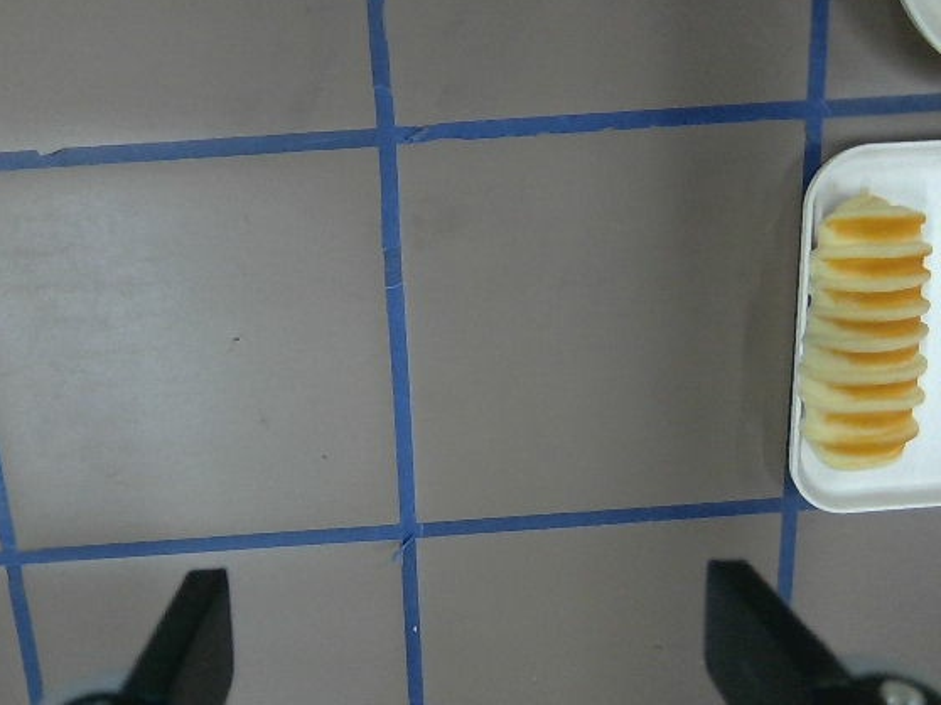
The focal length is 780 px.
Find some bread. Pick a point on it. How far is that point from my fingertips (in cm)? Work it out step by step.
Where the fingertips would meet: at (462, 582), depth ≈ 16.0 cm
Bread: at (860, 368), depth ≈ 42.1 cm
Ahead = object depth - fingertip depth = 42.1 - 16.0 = 26.1 cm
Right of the fingertips ≈ 23.3 cm
Down from the fingertips ≈ -2.1 cm
Total distance = √(ahead² + right² + down²) = √(26.1² + 23.3² + (-2.1)²) = 35.1 cm
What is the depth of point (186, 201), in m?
0.437
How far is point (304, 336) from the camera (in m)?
0.456
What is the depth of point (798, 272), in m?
0.454
